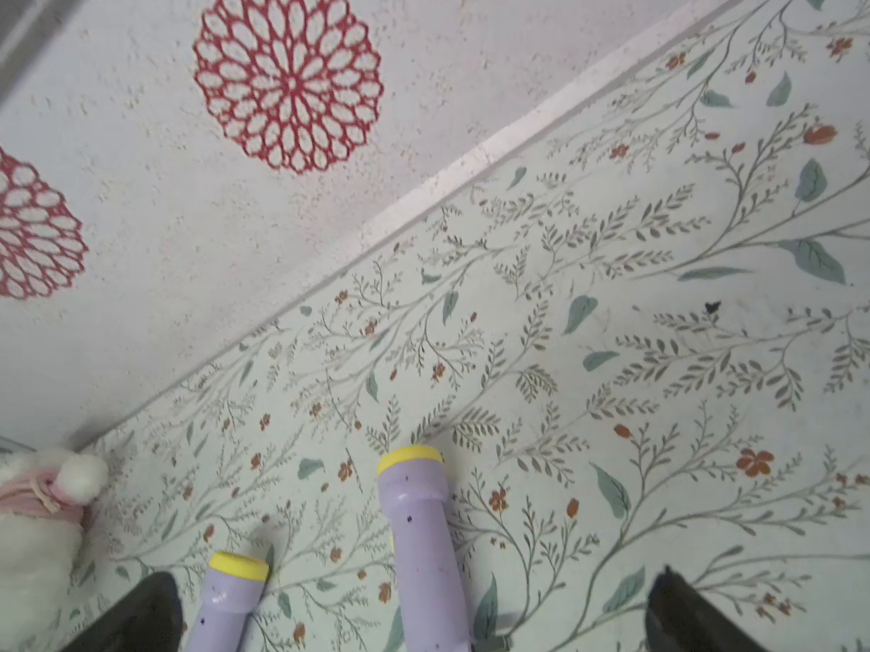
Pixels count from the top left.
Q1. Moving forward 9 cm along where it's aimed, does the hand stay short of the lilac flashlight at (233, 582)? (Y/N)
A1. Y

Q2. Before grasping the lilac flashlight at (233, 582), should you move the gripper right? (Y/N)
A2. N

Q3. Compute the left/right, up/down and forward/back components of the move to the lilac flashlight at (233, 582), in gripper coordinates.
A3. left by 13.8 cm, down by 22.6 cm and forward by 17.7 cm

